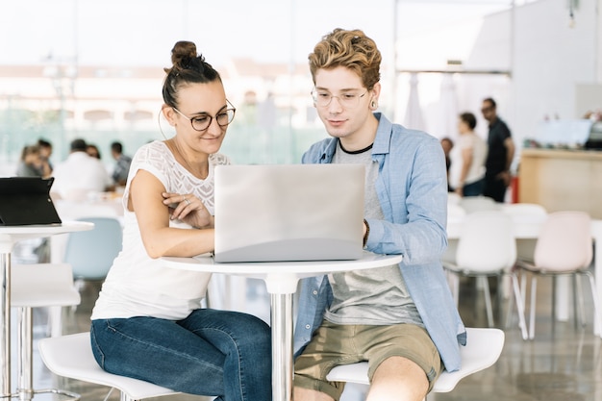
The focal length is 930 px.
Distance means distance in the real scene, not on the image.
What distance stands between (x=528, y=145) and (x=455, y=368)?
26.1 ft

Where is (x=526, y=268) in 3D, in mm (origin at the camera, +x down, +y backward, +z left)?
(456, -6242, -1506)

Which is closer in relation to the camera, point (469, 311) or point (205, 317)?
point (205, 317)

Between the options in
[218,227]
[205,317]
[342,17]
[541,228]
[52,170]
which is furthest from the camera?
[342,17]

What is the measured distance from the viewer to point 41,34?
39.4 feet

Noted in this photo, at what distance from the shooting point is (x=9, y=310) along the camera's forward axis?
11.2 ft

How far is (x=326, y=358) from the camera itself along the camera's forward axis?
2.62m

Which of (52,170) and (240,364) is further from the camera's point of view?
(52,170)

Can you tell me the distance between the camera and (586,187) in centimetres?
845

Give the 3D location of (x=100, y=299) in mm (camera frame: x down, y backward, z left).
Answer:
(278, -2621, 562)

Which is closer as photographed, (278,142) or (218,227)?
(218,227)

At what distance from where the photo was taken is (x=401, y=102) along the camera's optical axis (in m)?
12.5

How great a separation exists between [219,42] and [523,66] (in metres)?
4.10

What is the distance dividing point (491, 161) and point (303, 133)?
129 inches

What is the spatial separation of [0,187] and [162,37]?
9319 millimetres

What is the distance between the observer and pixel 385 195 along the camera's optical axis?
2588 millimetres

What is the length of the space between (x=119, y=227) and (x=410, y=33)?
7.64 meters

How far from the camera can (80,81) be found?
40.1 feet

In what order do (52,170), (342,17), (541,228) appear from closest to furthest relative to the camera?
1. (541,228)
2. (52,170)
3. (342,17)

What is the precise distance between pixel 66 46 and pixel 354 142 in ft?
33.1

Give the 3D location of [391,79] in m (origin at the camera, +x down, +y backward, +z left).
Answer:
(-1.63, -12.55, -1.22)

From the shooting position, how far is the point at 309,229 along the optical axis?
2.08 meters

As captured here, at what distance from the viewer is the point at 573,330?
619cm
